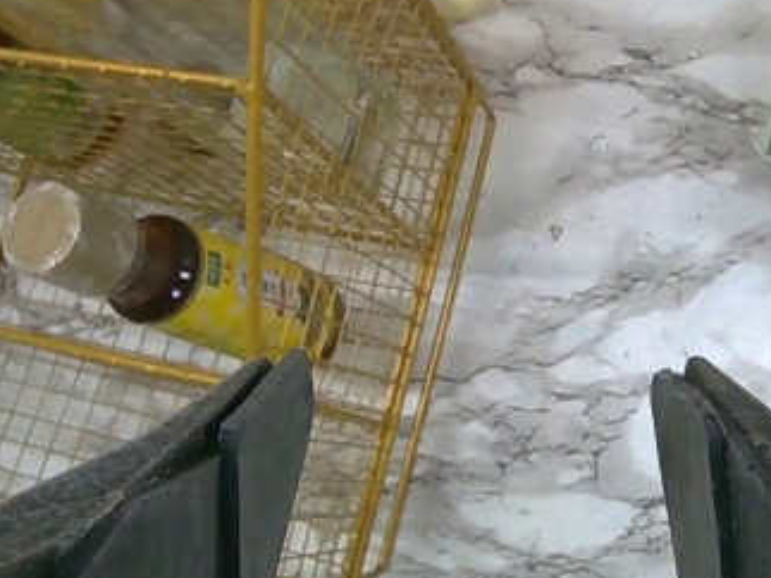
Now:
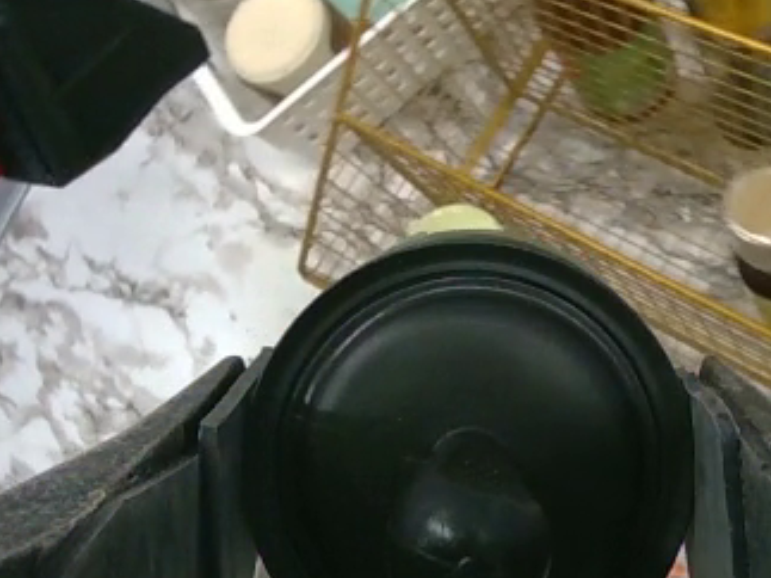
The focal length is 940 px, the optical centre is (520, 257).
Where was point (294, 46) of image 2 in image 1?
out of view
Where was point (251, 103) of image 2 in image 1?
out of view
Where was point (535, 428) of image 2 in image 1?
out of view
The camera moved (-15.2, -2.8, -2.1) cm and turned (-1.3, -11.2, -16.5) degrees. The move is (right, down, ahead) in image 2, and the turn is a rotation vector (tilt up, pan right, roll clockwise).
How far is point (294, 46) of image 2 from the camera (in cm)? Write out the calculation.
Same point in image 1: out of view, so can't triangulate
Depth ~ 52.0 cm
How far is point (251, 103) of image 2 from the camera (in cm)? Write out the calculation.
Same point in image 1: out of view, so can't triangulate
Depth ~ 56.7 cm
